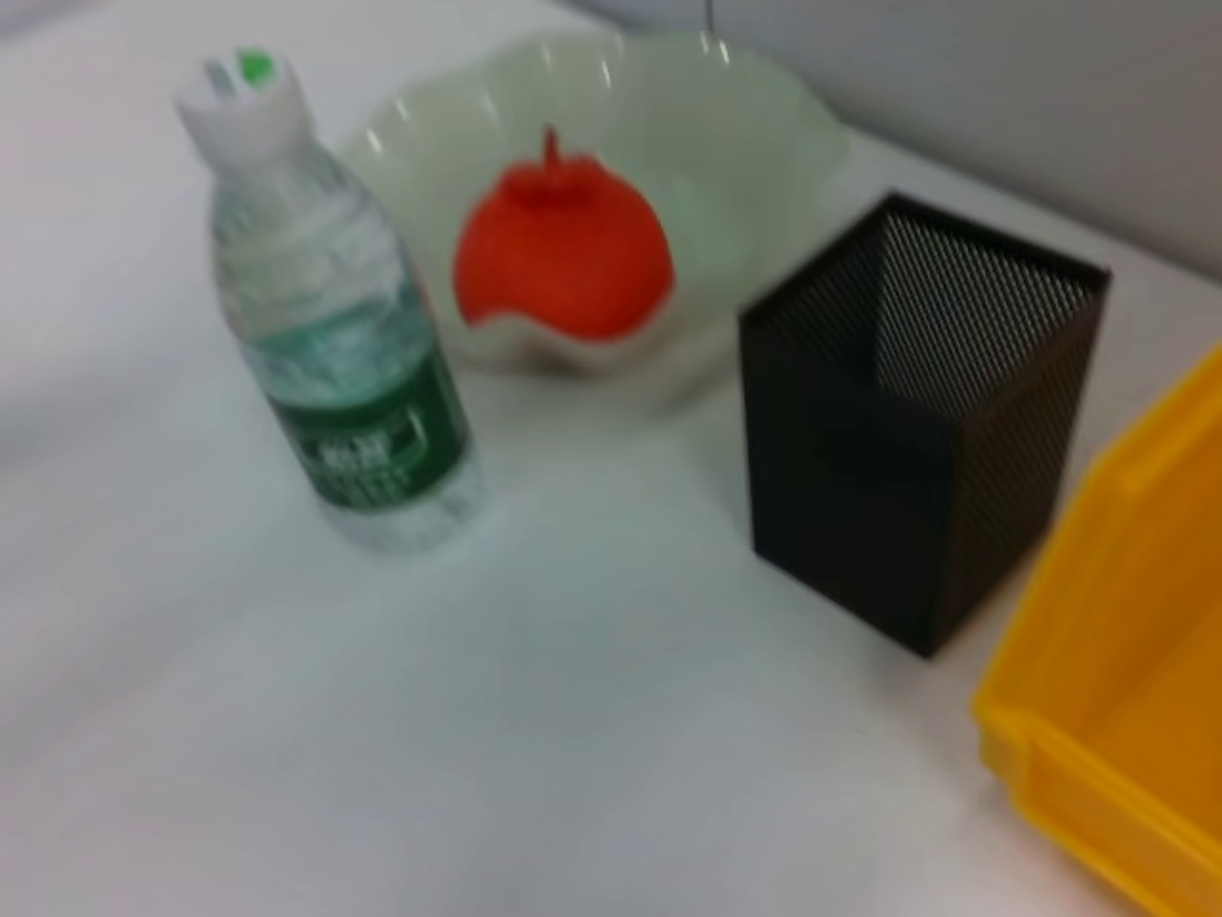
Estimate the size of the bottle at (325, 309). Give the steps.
Real size ≈ 17.4 cm
Edges: (221, 58), (423, 545)
Size in the image = √((423 - 221)² + (545 - 58)²) = 527 px
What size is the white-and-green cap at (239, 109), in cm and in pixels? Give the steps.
Real size ≈ 3.1 cm
Edges: (187, 130), (299, 87)
Size in the image = √((299 - 187)² + (130 - 87)²) = 120 px
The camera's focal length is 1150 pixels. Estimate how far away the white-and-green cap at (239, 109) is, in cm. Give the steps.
Distance = focal length · real size / size in the image = 1150 · 3.1 / 120 = 29.7 cm
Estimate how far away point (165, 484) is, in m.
0.46
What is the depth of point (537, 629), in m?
0.39
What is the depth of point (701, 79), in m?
0.53
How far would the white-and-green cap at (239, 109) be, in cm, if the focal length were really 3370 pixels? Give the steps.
Distance = focal length · real size / size in the image = 3370 · 3.1 / 120 = 87.1 cm
